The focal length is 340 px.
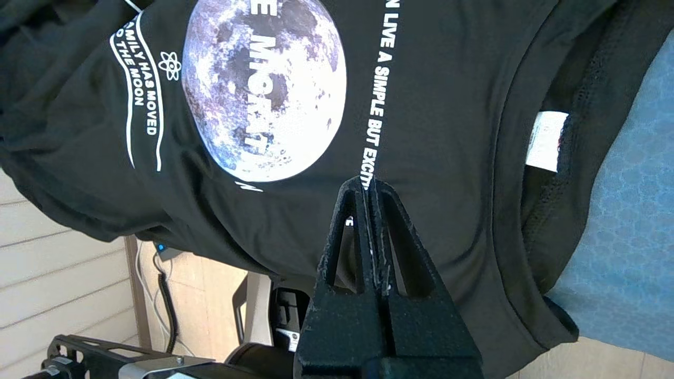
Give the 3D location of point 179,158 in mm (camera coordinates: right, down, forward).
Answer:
(-132, -28, 282)

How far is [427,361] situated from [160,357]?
590mm

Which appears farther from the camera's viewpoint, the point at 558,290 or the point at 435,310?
the point at 558,290

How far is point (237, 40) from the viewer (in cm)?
23.7

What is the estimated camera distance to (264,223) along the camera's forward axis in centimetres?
27.4

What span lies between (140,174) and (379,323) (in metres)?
0.30

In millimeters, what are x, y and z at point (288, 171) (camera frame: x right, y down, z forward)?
(-36, -15, 246)

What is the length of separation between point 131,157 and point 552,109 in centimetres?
31.9

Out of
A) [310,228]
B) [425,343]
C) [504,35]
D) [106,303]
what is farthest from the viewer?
[106,303]

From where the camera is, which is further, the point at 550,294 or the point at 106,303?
the point at 106,303

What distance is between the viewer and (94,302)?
1.26 meters

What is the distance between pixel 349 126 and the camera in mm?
218

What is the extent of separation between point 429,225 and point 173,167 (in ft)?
0.70

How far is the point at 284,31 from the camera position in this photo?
220 mm

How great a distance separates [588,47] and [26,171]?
1.825 ft

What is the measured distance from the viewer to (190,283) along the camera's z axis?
1300mm

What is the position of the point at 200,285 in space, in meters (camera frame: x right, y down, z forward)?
(-0.519, 0.346, 1.275)

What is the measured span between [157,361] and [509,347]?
52.1 cm

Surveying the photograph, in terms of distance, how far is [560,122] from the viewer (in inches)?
6.13

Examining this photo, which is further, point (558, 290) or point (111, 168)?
point (111, 168)

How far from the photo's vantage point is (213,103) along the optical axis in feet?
0.85

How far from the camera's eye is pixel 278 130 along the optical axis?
24.1 cm

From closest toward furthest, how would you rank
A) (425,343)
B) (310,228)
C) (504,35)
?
(425,343) → (504,35) → (310,228)
